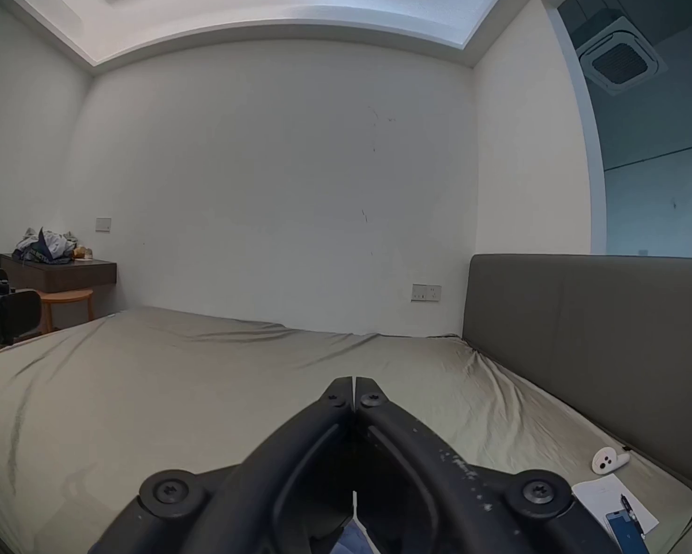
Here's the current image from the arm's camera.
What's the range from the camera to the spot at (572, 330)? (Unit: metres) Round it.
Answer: Its depth is about 0.64 metres.
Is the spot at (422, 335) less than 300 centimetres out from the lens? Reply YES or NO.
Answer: YES
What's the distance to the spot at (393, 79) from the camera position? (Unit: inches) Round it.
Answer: 54 inches.
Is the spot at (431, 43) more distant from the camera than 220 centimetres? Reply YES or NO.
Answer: NO
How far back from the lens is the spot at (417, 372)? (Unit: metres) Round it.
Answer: Somewhere near 0.99 metres.
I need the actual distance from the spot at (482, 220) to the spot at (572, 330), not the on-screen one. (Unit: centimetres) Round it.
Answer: Somewhere around 90 centimetres.
